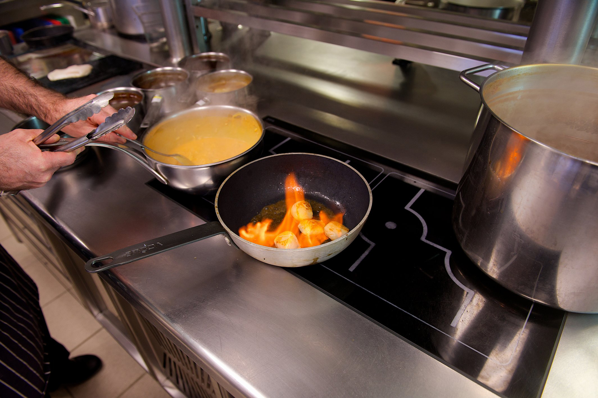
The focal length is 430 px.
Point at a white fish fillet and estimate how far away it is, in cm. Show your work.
Pixel: (70, 72)
Edge pixels: (48, 76), (92, 67)
Size in the image = √((92 - 48)² + (76 - 67)²) = 45 px
True size ≈ 13.5 cm
Distance = focal length × true size / size in the image = 430 × 13.5 / 45 = 129.0 cm
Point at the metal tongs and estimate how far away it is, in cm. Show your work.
Pixel: (94, 134)
Edge pixels: (40, 148), (134, 112)
Size in the image = √((134 - 40)² + (148 - 112)²) = 101 px
True size ≈ 16.0 cm
Distance = focal length × true size / size in the image = 430 × 16.0 / 101 = 68.1 cm
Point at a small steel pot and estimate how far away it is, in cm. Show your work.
Pixel: (197, 172)
Edge pixels: (90, 145), (260, 151)
Size in the image = √((260 - 90)² + (151 - 145)²) = 170 px
True size ≈ 31.8 cm
Distance = focal length × true size / size in the image = 430 × 31.8 / 170 = 80.4 cm
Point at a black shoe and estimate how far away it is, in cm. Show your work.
Pixel: (81, 369)
Edge pixels: (60, 380), (100, 359)
Size in the image = √((100 - 60)² + (380 - 359)²) = 45 px
True size ≈ 14.2 cm
Distance = focal length × true size / size in the image = 430 × 14.2 / 45 = 135.7 cm
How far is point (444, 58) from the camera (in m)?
0.837
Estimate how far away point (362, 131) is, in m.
1.004
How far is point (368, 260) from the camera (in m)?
0.702
